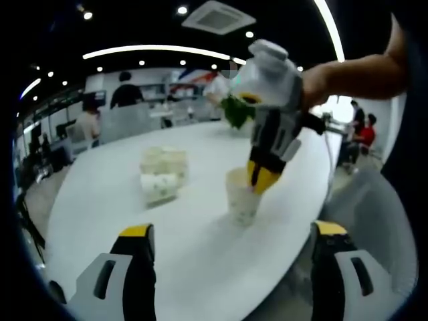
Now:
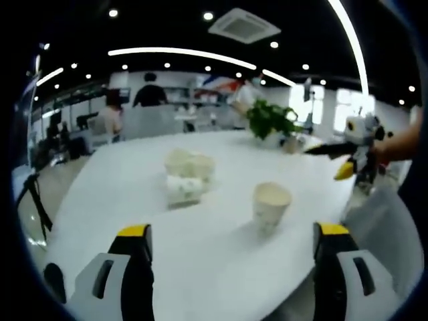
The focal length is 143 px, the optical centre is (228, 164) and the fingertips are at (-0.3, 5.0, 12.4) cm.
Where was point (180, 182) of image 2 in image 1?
[155, 180]
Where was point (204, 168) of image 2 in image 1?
[177, 163]
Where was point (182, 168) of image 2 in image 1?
[156, 165]
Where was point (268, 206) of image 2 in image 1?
[242, 196]
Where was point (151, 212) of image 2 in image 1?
[132, 214]
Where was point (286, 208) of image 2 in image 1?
[261, 195]
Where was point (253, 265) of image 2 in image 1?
[234, 258]
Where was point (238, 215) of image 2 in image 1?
[214, 207]
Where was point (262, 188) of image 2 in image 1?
[234, 178]
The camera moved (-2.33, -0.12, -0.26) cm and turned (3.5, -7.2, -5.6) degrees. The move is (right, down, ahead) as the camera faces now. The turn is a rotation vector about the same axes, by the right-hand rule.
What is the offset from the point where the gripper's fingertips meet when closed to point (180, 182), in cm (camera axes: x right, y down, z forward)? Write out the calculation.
Same point in image 1: (155, 180)
Lens distortion: small
With the camera's turn undone = (155, 180) rotated by (-3.5, 7.2, 5.6) degrees = (174, 182)
Disparity in x = 174 - 180 = -6 px, too small to triangulate
Estimated depth ≈ 30.8 cm
Right of the camera ≈ -10.7 cm
Down from the camera ≈ 4.0 cm
Offset = (right, down, depth) - fingertips = (-10.7, 4.0, 30.8) - (-0.3, 5.0, 12.4) = (-10.4, -1.0, 18.4) cm
If I closed now, would that point be between the fingertips? no
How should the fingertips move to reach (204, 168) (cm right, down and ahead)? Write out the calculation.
Same point in image 1: (177, 163)
Lens distortion: small
With the camera's turn undone = (177, 163) rotated by (-3.5, 7.2, 5.6) degrees = (196, 168)
Disparity in x = 196 - 204 = -8 px, too small to triangulate
Estimated depth ≈ 35.5 cm
Right of the camera = (x - centre x) * depth / focal length = (204 - 228) * 35.5 / 143 = -6.0 cm
Down from the camera = (y - centre y) * depth / focal length = (168 - 164) * 35.5 / 143 = 1.0 cm
Offset = (right, down, depth) - fingertips = (-6.0, 1.0, 35.5) - (-0.3, 5.0, 12.4) = (-5.7, -4.0, 23.1) cm
If I closed now, would that point be between the fingertips? no
